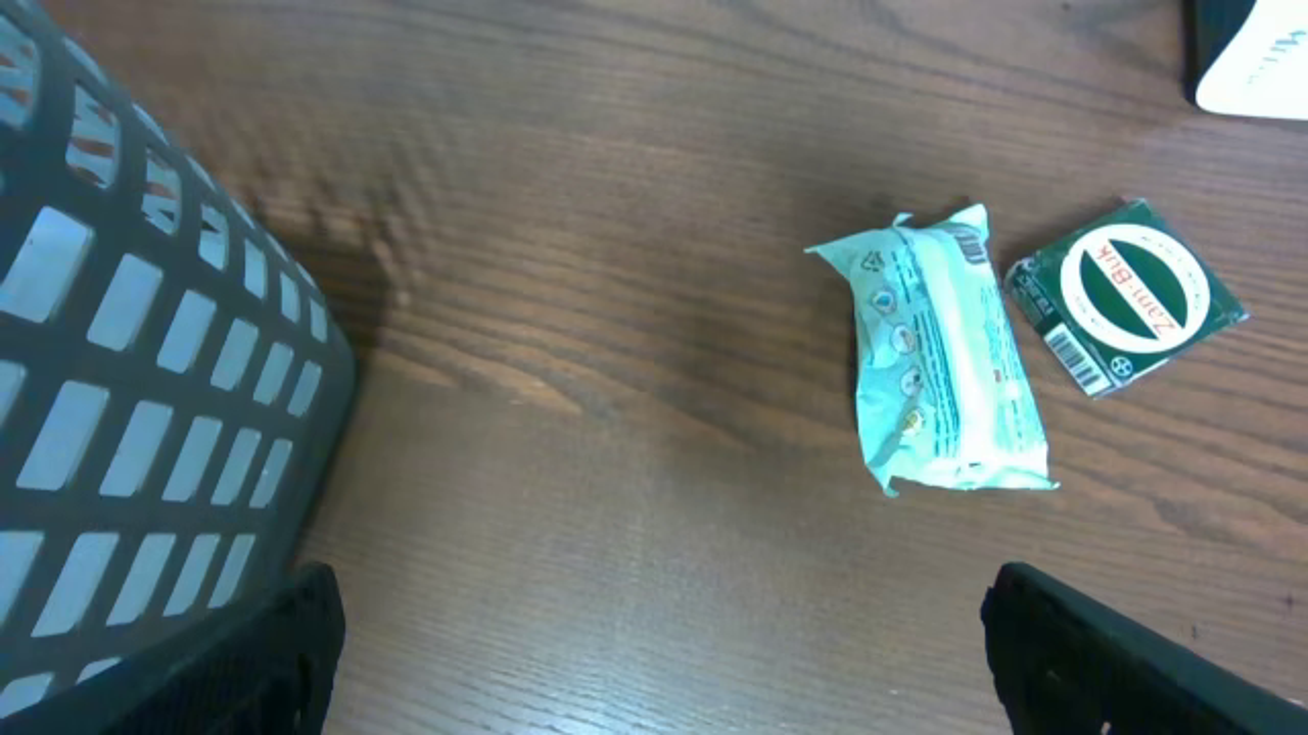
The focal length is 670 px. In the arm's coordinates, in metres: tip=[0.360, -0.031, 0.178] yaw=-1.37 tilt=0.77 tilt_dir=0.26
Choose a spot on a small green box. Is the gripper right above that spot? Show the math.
Small green box: pixel (1125, 299)
Where the gripper would land: (683, 590)
Error right in the picture ≈ 0.179 m
Error up in the picture ≈ 0.113 m
Picture right, in the arm's axes = (cos(yaw), sin(yaw)) = (cos(-1.37), sin(-1.37)) = (0.199, -0.980)
Picture up, in the arm's axes = (-sin(yaw), cos(yaw)) = (0.980, 0.199)
Move = error right * picture right + error up * picture up = 0.179 * (0.199, -0.980) + 0.113 * (0.980, 0.199) = (0.146, -0.153) m
Target = tip + move = (0.360, -0.031) + (0.146, -0.153) = (0.506, -0.184) m
Distance to move = sqrt(0.146^2 + (-0.153)^2) = 0.211 m
Lined up (within 0.02 m)? 0.211 >= 0.02, so no
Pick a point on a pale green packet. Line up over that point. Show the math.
Pale green packet: pixel (951, 435)
Where the gripper would land: (683, 590)
Error right in the picture ≈ 0.101 m
Error up in the picture ≈ 0.056 m
Picture right, in the arm's axes = (cos(yaw), sin(yaw)) = (cos(-1.37), sin(-1.37)) = (0.199, -0.980)
Picture up, in the arm's axes = (-sin(yaw), cos(yaw)) = (0.980, 0.199)
Move = error right * picture right + error up * picture up = 0.101 * (0.199, -0.980) + 0.056 * (0.980, 0.199) = (0.075, -0.088) m
Target = tip + move = (0.360, -0.031) + (0.075, -0.088) = (0.435, -0.119) m
Distance to move = sqrt(0.075^2 + (-0.088)^2) = 0.116 m
Lined up before moving (within 0.02 m)? 0.116 >= 0.02, so no
